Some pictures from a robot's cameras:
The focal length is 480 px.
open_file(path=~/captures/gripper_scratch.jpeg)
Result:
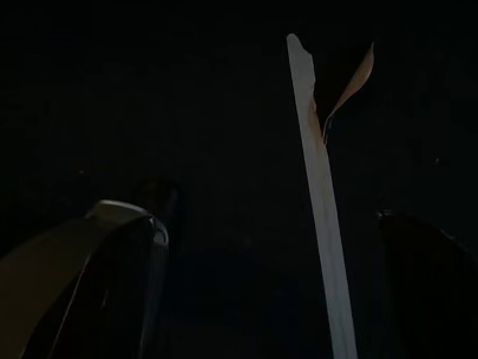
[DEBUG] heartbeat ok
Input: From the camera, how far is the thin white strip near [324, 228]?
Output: The thin white strip near [324, 228] sits about 64.3 centimeters away.
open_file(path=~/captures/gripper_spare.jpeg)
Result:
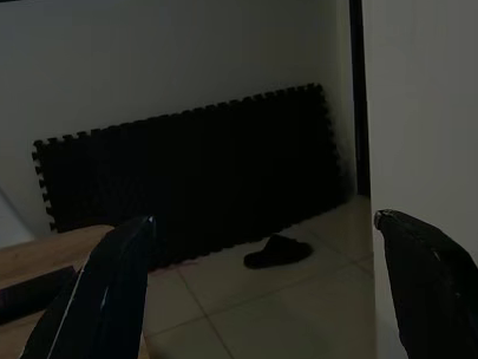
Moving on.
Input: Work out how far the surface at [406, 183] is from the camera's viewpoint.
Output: The depth is 52.1 centimeters.
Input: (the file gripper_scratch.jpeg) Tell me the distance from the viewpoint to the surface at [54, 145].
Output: Estimated at 63.7 centimeters.
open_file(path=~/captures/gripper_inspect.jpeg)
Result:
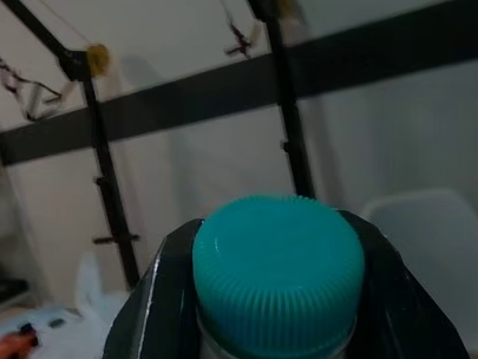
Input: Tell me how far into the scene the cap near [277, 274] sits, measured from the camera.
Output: Approximately 7.8 centimeters.
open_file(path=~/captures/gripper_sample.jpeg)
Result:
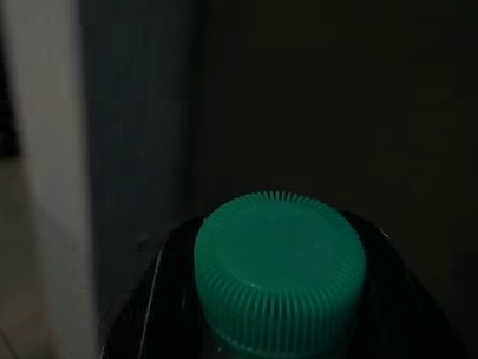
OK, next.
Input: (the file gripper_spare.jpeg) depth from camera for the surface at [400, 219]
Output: About 10.5 centimeters from the camera.
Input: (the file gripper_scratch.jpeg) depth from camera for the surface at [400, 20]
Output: I'd estimate 65.8 centimeters.
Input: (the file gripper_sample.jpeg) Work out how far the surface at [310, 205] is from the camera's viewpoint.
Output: Close to 8.6 centimeters.
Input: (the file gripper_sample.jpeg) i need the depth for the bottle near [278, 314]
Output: Its depth is about 6.9 centimeters.
